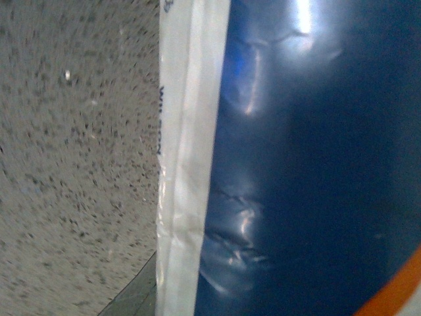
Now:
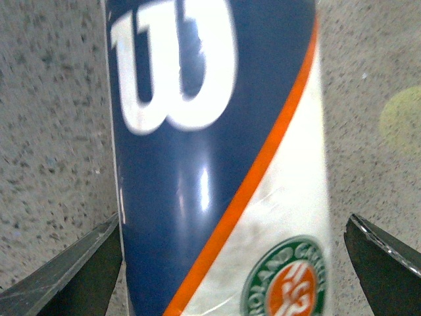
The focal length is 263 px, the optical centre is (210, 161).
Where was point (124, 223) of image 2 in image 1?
on the gripper
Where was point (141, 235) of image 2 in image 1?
moved
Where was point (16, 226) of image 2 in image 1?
[46, 132]
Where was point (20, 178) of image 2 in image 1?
[42, 89]
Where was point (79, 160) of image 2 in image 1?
[91, 73]
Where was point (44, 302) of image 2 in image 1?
on the gripper
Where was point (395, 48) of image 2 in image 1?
out of view
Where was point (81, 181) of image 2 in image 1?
[96, 92]
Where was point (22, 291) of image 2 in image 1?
on the gripper
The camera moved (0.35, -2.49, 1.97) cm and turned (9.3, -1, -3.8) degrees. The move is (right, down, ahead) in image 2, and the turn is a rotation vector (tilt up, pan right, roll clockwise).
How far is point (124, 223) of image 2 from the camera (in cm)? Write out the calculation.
Same point in image 1: it moves with the camera, so can't triangulate
Depth: about 8.0 cm
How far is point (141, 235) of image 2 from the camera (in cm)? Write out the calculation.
Same point in image 1: it moved, so can't triangulate
Depth: about 7.4 cm
